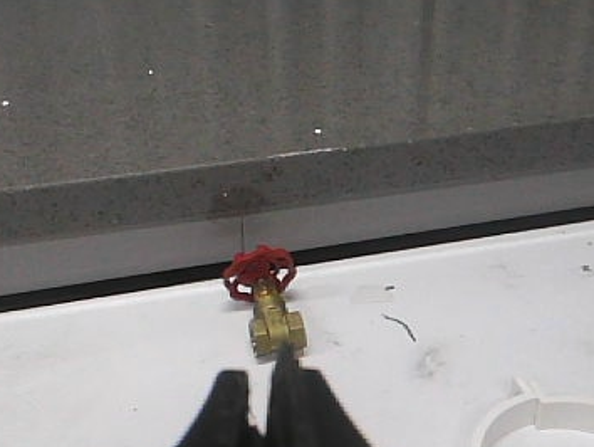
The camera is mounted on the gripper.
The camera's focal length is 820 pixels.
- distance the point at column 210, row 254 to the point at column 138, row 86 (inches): 6.9
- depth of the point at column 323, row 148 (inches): 22.9
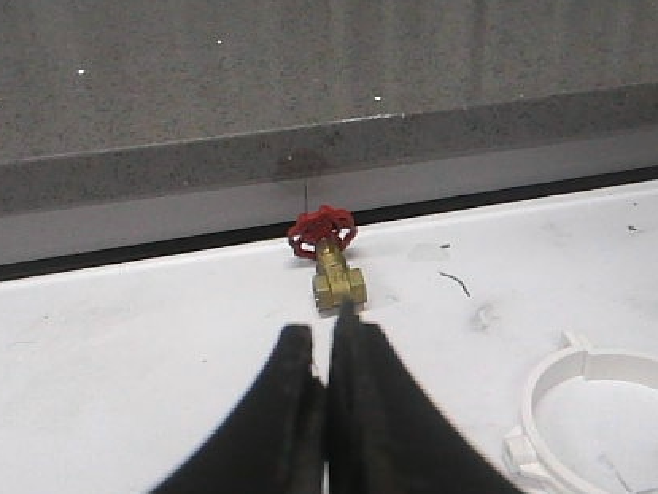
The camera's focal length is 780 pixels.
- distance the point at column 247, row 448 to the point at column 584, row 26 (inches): 27.7
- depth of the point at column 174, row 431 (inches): 18.1
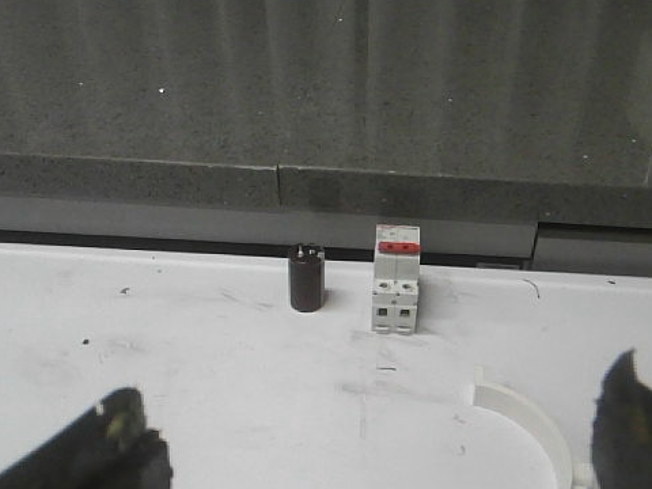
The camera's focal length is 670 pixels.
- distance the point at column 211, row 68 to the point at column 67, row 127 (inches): 7.5
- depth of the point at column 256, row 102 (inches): 26.7
